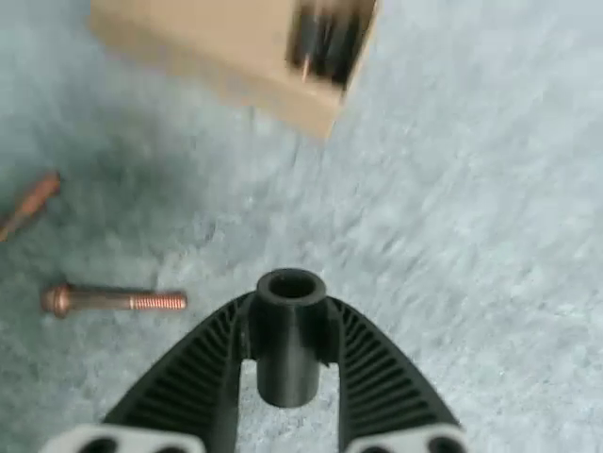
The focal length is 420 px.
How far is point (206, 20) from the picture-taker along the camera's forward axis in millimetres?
281

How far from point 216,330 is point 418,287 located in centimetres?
18.3

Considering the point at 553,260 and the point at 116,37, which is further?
the point at 553,260

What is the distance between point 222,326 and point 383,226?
0.582ft

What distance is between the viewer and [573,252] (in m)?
0.287

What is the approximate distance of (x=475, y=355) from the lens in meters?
0.263

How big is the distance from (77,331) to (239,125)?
153 millimetres

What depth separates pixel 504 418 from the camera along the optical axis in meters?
0.257

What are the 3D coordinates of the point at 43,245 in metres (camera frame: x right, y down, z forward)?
(-0.154, 0.011, 0.245)

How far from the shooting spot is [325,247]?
0.869 ft

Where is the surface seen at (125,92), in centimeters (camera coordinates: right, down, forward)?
(-11.7, -8.4, 26.7)

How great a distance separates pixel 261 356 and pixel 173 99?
0.204 meters

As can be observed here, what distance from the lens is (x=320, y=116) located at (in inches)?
9.76

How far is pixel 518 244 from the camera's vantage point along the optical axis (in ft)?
0.926

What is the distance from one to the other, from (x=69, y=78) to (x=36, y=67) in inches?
0.84

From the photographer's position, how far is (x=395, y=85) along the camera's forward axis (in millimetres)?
292

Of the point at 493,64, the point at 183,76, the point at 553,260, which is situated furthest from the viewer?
the point at 493,64

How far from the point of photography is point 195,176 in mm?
263

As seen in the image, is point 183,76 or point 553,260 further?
point 553,260

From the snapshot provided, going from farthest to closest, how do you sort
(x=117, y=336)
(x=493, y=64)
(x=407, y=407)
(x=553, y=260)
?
1. (x=493, y=64)
2. (x=553, y=260)
3. (x=117, y=336)
4. (x=407, y=407)

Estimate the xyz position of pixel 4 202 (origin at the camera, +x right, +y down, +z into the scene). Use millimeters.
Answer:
(-178, -14, 246)

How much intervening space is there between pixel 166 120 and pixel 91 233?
0.082 metres

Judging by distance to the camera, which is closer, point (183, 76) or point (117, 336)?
point (117, 336)
